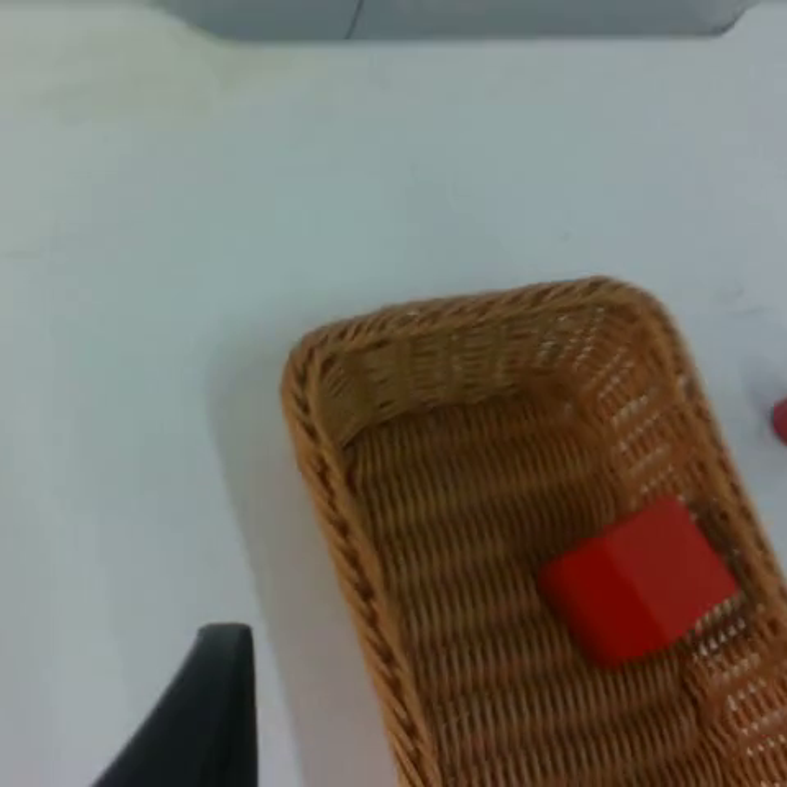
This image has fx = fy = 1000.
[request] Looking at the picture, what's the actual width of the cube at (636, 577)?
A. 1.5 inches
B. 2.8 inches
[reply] B
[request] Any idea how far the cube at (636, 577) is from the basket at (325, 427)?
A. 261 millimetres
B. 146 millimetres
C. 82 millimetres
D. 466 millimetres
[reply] B
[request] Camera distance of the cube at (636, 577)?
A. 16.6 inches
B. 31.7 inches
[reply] A
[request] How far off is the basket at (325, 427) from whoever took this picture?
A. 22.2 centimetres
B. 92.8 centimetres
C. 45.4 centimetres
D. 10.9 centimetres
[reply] C
